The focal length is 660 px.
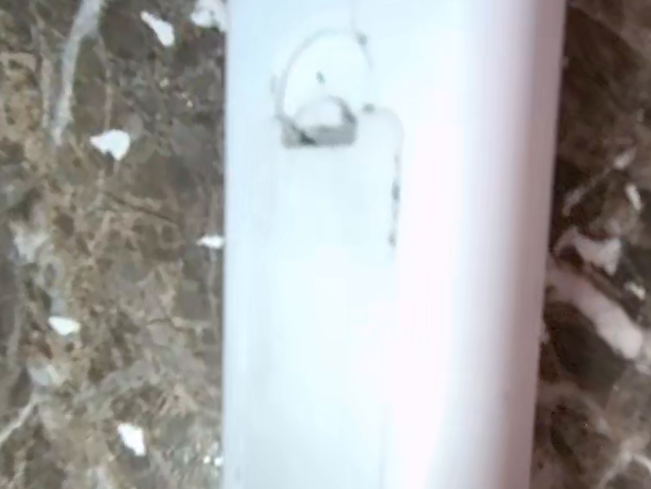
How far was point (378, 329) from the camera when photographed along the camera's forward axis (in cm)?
8.6

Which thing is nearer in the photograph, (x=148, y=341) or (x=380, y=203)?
(x=380, y=203)

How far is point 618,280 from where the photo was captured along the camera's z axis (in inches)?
4.21

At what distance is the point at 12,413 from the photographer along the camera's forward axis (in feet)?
0.481

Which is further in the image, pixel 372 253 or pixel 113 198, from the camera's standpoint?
pixel 113 198

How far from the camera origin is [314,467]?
3.54 inches

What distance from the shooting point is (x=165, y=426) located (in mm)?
133

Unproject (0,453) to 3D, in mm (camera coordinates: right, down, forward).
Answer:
(-64, 41, 146)

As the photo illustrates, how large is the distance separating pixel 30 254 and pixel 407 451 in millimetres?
100

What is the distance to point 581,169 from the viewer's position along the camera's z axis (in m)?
0.114

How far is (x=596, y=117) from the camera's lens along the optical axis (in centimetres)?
11.5

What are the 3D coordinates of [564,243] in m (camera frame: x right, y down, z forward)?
(0.042, 0.000, 0.112)

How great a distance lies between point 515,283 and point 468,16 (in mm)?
30

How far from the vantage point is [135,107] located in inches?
5.91

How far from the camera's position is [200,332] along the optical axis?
0.441 feet

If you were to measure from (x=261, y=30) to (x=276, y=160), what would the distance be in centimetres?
1.7

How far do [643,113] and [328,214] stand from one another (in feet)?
0.197

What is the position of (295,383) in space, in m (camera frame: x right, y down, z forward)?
(-0.004, 0.018, 0.093)
